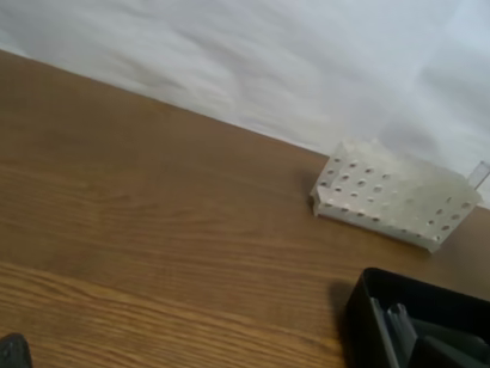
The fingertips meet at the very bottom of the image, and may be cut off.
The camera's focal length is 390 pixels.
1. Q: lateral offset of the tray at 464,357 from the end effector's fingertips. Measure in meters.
Roughly 0.054 m to the right.
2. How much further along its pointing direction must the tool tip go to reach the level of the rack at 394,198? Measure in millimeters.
Looks like 366 mm.
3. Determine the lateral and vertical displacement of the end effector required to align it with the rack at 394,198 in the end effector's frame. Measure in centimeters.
Move the gripper 20.7 cm to the right and 11.6 cm down.
